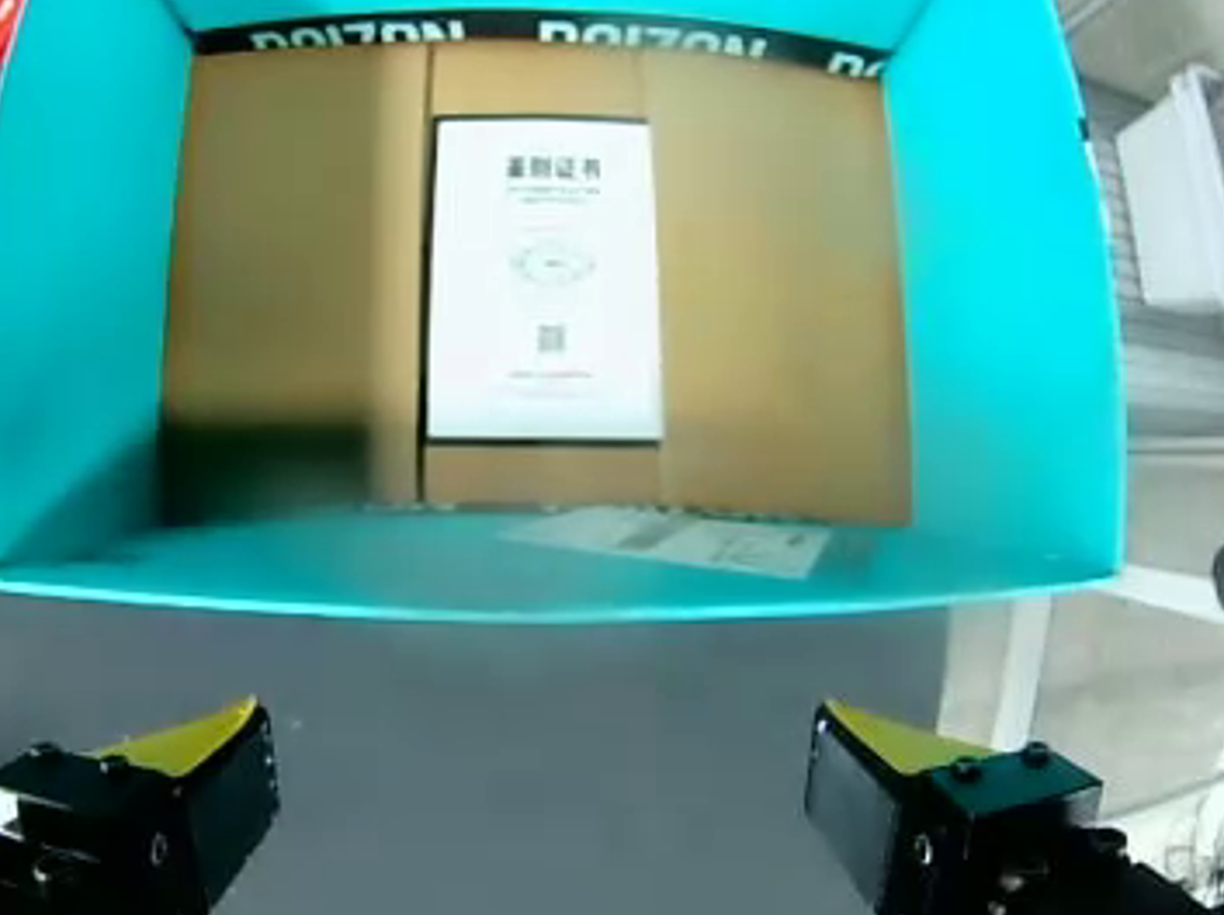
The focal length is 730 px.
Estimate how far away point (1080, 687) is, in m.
0.780
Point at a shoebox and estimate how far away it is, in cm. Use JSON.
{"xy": [60, 233], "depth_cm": 24.0}
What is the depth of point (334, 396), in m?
0.342
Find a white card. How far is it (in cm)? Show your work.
Pixel: (546, 282)
Edges: (431, 282), (657, 282)
Size in pixels = 657 - 431 = 226 px
Actual size ~ 10.9 cm
Depth = focal length * actual size / size in pixels = 730 * 10.9 / 226 = 35.2 cm
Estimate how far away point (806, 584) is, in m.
0.214
